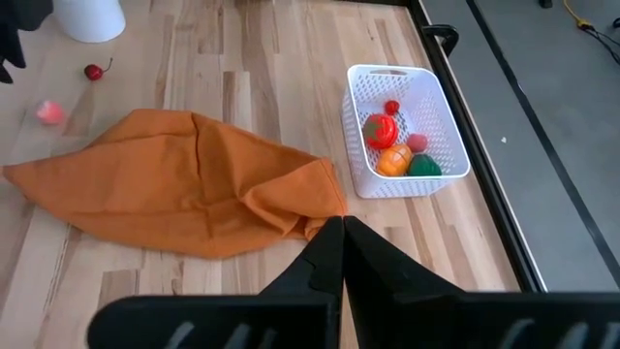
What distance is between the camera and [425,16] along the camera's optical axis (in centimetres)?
68.5

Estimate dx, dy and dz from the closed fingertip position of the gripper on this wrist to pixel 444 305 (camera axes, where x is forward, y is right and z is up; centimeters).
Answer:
(-7.0, 0.5, 0.2)

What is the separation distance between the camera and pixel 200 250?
14.91 inches

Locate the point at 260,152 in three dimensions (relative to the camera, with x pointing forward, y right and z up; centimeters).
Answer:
(44.2, -8.0, 3.1)

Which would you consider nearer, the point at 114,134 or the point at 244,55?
the point at 114,134

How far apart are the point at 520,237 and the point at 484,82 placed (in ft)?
6.00

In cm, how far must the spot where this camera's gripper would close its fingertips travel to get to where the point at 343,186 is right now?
36.0

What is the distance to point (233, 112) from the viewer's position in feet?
1.62

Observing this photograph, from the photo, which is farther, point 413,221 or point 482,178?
point 482,178

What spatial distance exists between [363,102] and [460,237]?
0.26 meters

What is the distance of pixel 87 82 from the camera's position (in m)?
0.47

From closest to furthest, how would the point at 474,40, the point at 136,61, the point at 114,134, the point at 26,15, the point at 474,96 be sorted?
the point at 26,15 < the point at 114,134 < the point at 136,61 < the point at 474,96 < the point at 474,40

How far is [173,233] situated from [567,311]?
399mm

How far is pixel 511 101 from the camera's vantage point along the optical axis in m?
1.95

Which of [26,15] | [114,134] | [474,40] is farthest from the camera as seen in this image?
[474,40]

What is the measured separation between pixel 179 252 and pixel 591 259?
1.91 metres

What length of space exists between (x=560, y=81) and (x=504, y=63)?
0.42 metres

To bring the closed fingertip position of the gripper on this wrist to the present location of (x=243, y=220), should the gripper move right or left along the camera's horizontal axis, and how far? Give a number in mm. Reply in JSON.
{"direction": "left", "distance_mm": 103}

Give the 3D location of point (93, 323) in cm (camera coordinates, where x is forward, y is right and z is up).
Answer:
(3.6, -2.6, -1.7)

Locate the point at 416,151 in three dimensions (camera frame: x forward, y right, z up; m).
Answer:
(0.502, 0.157, 0.037)

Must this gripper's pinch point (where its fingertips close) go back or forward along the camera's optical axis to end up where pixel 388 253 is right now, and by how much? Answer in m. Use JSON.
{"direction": "back", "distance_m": 0.032}

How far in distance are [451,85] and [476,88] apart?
157.5cm

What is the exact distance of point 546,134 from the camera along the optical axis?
1.88 metres

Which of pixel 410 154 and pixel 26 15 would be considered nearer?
pixel 26 15

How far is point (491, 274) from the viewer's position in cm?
44.4

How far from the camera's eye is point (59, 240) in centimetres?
36.4

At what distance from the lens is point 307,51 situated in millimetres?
589
